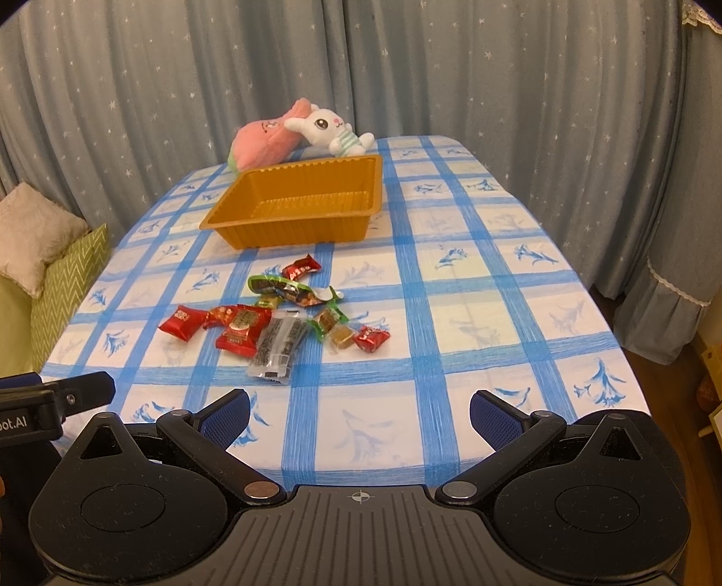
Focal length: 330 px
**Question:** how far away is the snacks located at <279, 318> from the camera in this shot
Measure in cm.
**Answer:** 36.2 centimetres

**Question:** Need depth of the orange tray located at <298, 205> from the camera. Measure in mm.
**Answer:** 588 millimetres

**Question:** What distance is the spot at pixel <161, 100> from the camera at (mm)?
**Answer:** 753 millimetres

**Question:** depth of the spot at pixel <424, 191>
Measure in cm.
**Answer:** 58.2 centimetres

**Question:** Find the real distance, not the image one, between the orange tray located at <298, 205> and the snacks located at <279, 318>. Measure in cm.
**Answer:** 30.3 centimetres

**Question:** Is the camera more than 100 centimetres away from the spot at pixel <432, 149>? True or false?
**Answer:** false

